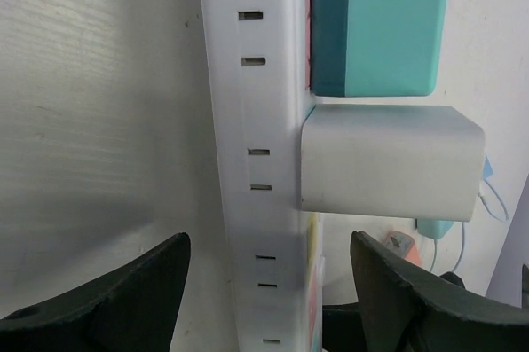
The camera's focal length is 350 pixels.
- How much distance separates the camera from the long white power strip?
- The camera is 10 centimetres from the long white power strip.
